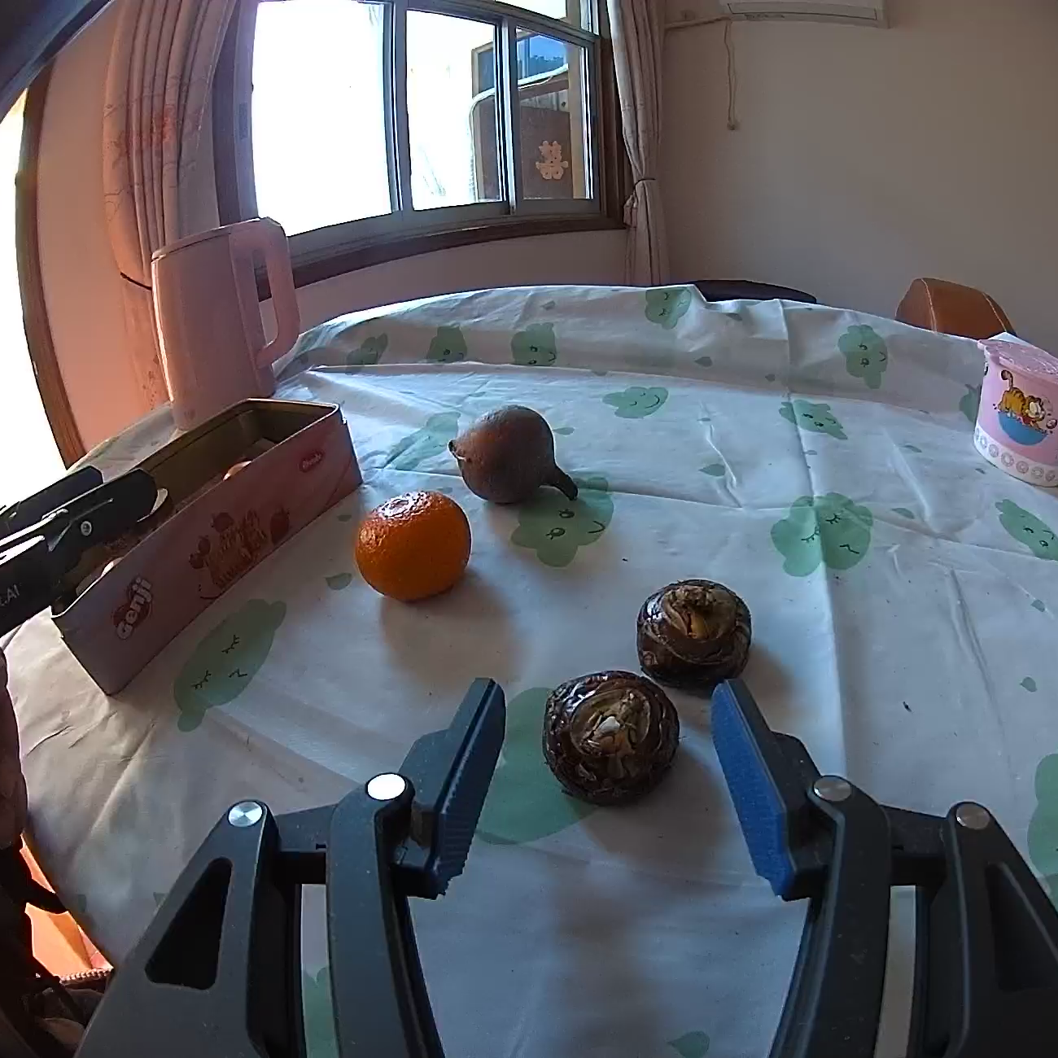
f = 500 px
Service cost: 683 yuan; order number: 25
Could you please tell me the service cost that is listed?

683 yuan

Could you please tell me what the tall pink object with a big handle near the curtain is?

A pink jug or kettle

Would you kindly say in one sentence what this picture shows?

It shows a robotic-style gripper reaching over a cloth-covered table with several round food items, a box and some pink containers in a room with a window.

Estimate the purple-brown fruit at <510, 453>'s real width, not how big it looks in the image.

4.5cm

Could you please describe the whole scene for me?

A table covered with a white cloth with green smiling shapes holds an orange citrus fruit, a rounded brown item with a short stem, two shiny dark brown round items, an open box, a pink jug and a pink patterned cup. A dark gripper with blue pads reaches in from the bottom, and another gripper is partly visible on the left. Behind the table are a bright window with curtains and a plain wall.

